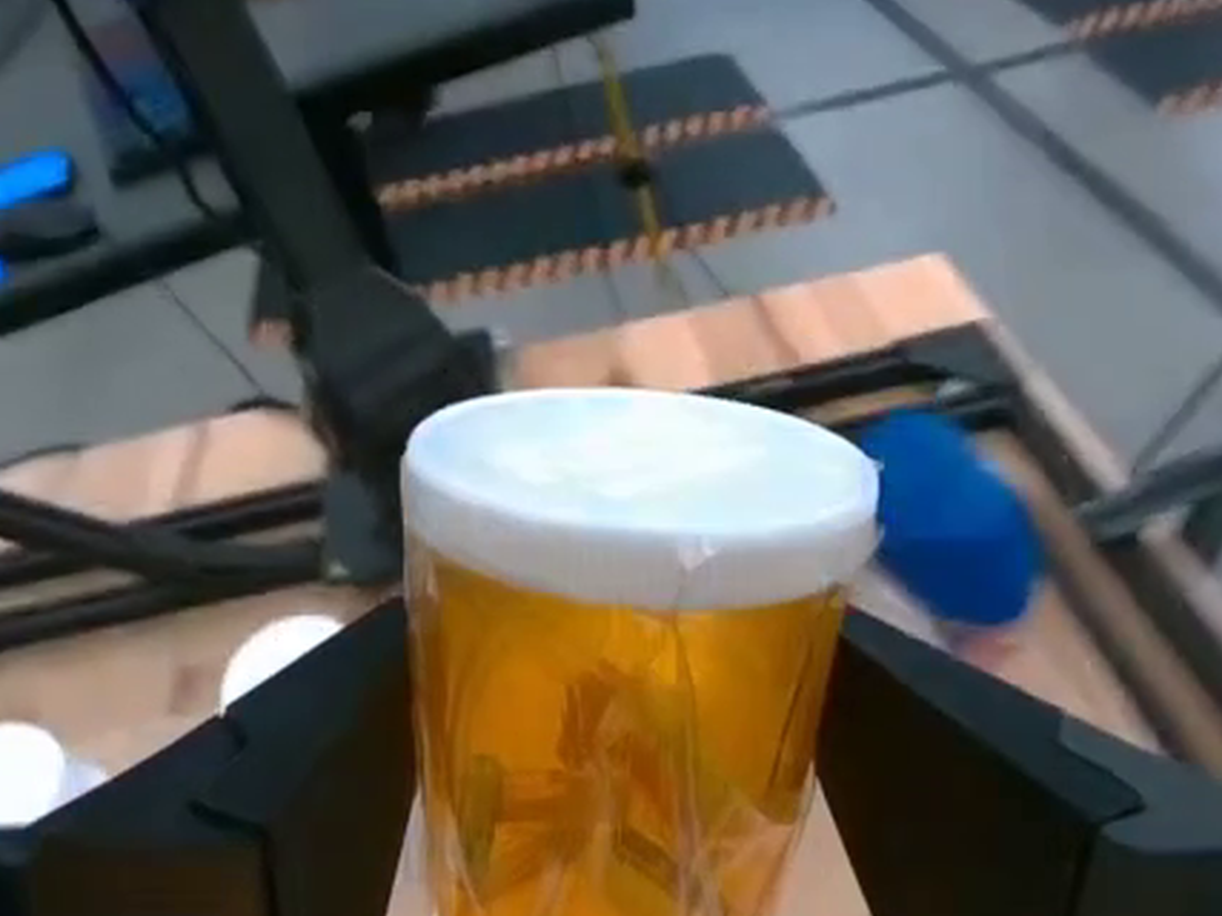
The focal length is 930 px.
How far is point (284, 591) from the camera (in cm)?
57.9
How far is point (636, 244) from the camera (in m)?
2.261
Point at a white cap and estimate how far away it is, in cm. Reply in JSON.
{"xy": [619, 496], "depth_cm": 8.4}
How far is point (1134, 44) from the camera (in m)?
2.557
